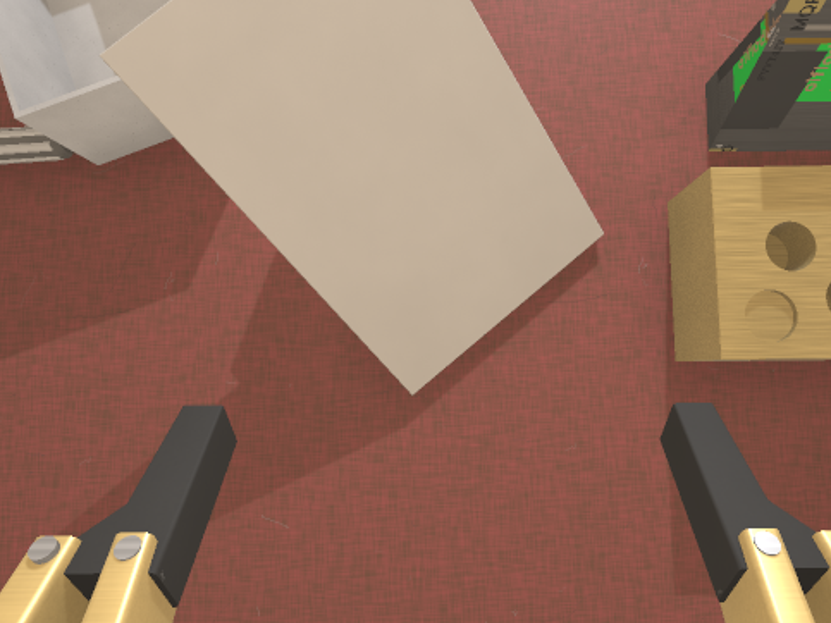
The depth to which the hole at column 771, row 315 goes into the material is 0.4 cm.
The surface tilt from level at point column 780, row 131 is 68 deg.
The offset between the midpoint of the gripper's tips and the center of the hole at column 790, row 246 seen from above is 20.1 cm.
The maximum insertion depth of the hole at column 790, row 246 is 2.7 cm.
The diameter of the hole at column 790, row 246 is 2.8 cm.
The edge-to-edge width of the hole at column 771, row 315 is 2.9 cm.
